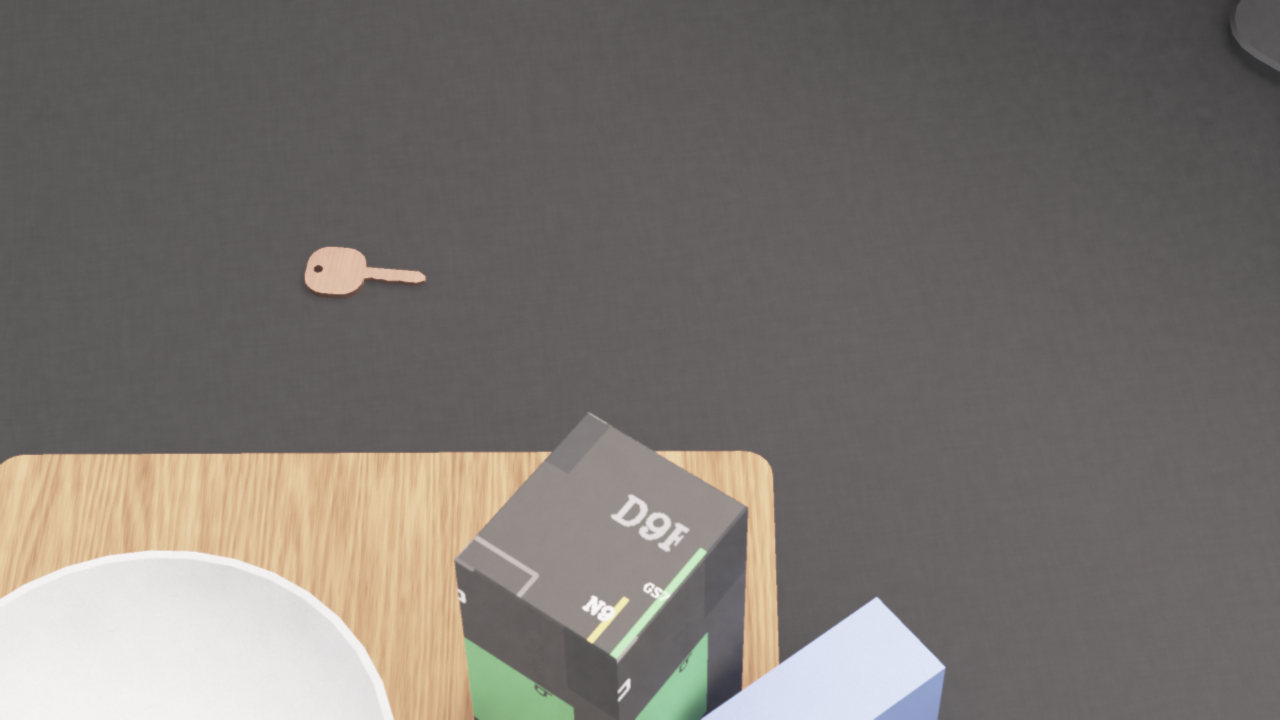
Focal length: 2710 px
Q: Of the key at (x=349, y=273) and the box at (x=606, y=589), which lies nearer to the camera?
A: In the depth comparison of the key at (x=349, y=273) and the box at (x=606, y=589), the closer one is the box.
Q: Quick one: how much further out is the spot at pixel (x=1270, y=28) than the spot at pixel (x=774, y=678), in millimetres?
A: Subtracting the depth of the spot at pixel (x=774, y=678) from that of the spot at pixel (x=1270, y=28) gives 239 millimetres.
Q: Where along the depth axis is the spot at pixel (x=1272, y=397), counting from the camera, in millimetres?
A: The distance from the camera to the spot at pixel (x=1272, y=397) comes out to 1058 millimetres.
Q: Let me know the depth of the spot at pixel (x=530, y=537). Report lengths in millimetres.
A: The image puts the spot at pixel (x=530, y=537) at a depth of 866 millimetres.
